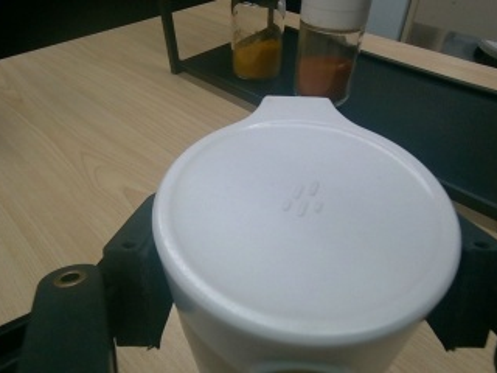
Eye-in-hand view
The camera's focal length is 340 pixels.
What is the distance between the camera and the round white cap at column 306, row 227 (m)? 0.070 m
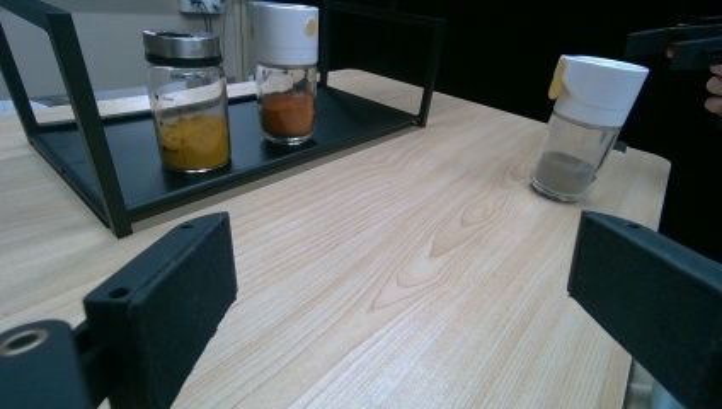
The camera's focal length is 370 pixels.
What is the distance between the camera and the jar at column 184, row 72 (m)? 0.291 m
